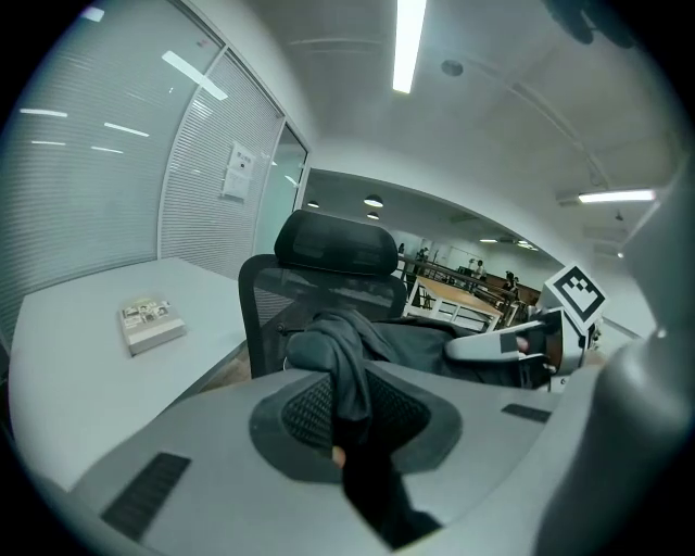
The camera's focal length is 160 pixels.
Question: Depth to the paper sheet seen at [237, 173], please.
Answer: 114 centimetres

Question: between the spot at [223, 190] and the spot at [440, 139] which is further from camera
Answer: the spot at [440, 139]

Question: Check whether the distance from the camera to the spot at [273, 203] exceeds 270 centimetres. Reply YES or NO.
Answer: NO

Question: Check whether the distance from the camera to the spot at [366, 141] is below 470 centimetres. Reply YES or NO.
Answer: YES

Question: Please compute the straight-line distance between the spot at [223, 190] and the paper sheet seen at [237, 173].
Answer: 22 centimetres

